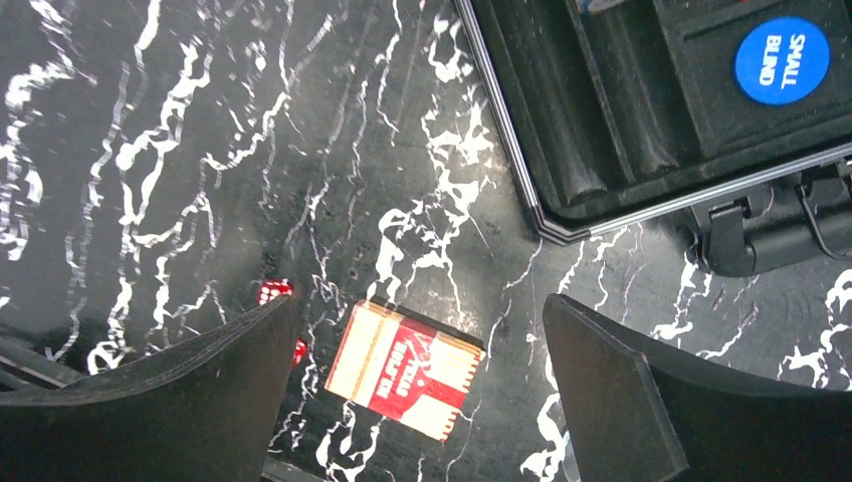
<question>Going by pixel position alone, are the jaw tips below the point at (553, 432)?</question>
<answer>No.</answer>
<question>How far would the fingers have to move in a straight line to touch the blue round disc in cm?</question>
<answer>26.3 centimetres.</answer>
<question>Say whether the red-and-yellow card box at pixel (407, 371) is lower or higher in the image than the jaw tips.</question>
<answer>Lower.</answer>
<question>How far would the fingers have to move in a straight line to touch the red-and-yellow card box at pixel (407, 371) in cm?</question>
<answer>15.8 centimetres.</answer>
